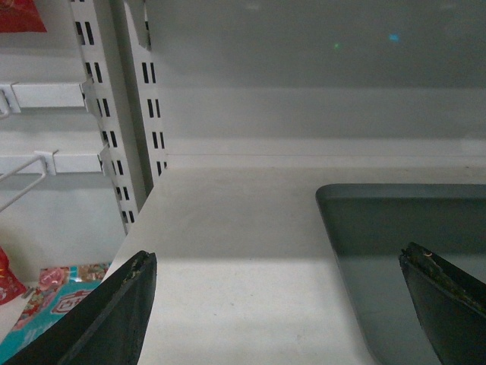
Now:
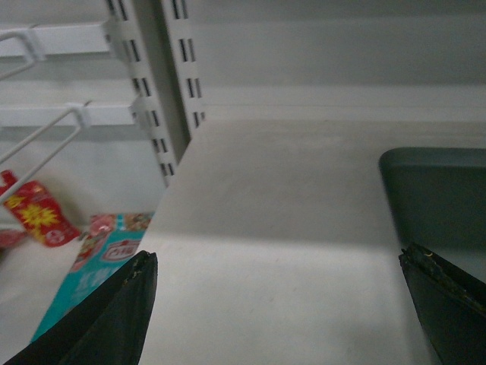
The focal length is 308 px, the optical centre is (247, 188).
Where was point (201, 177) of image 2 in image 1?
[164, 213]
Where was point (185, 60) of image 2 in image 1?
[152, 116]
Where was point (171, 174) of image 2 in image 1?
[132, 221]
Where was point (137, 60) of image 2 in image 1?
[107, 115]
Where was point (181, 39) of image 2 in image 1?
[149, 99]
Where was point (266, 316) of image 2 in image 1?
[228, 317]
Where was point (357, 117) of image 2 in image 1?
[297, 165]
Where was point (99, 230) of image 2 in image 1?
[49, 284]
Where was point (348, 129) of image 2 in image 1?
[291, 174]
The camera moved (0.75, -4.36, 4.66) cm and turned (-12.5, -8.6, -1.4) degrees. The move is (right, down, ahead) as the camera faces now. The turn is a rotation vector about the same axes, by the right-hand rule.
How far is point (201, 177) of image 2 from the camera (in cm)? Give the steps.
Match in image 1: (164, 213)
Lens distortion: small
Without the rotation = (164, 213) rotated by (12.5, 8.6, 1.4) degrees = (212, 144)
Disparity in y = 144 - 177 = -33 px
Pixels from centre = 144 - 188 = -44 px
Depth = (focal length * move down - pixels from centre * move ahead) / disparity = (308 * (-4.36) - (-44) * 4.66) / (-33) = (-1342.88 - (-205.04)) / (-33) = -1137.84 / (-33) = 34.5 cm
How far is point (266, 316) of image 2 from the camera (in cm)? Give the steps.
Match in image 1: (228, 317)
Lens distortion: small
Without the rotation = (228, 317) rotated by (12.5, 8.6, 1.4) degrees = (272, 244)
Disparity in y = 244 - 316 = -72 px
Pixels from centre = 244 - 188 = 56 px
Depth = (focal length * move down - pixels from centre * move ahead) / disparity = (308 * (-4.36) - 56 * 4.66) / (-72) = (-1342.88 - 260.96) / (-72) = -1603.84 / (-72) = 22.3 cm
